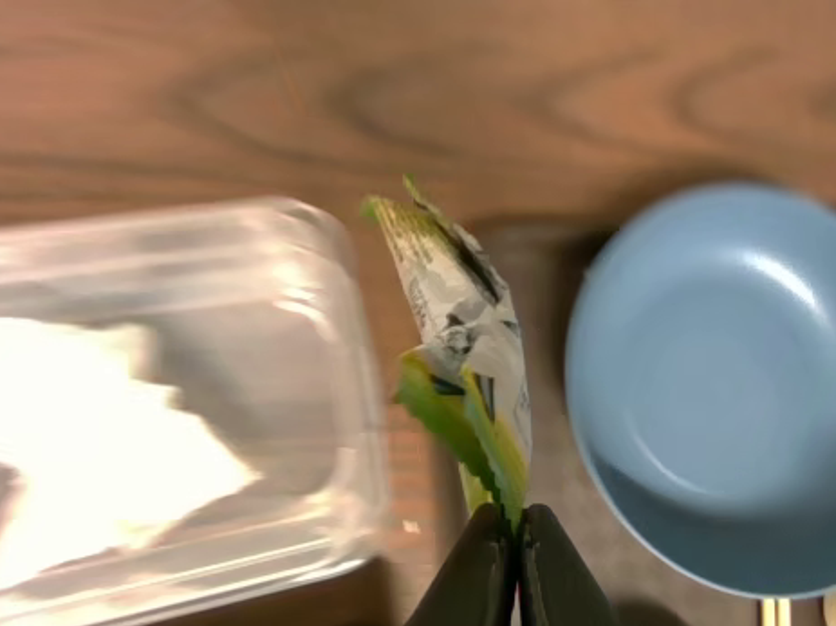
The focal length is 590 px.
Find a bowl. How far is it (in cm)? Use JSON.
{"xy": [759, 386], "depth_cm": 33.6}
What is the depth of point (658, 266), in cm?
32.1
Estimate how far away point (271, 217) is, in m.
0.311
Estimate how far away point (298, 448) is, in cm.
29.2
